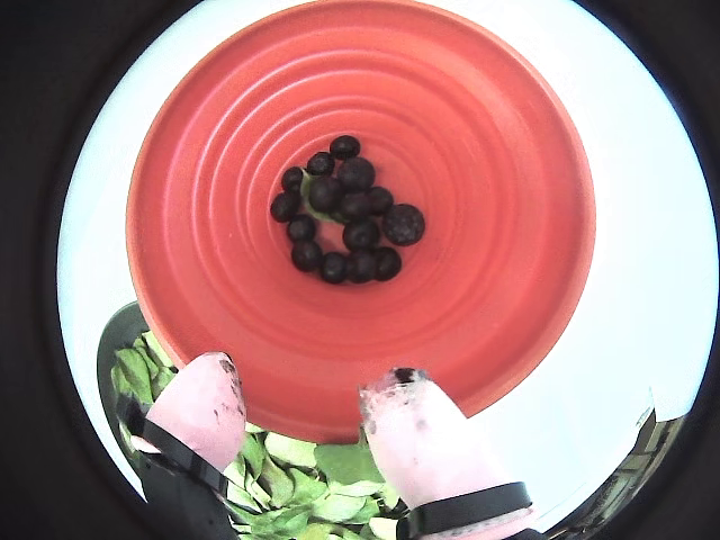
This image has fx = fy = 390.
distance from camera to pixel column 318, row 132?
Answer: Close to 7.3 in.
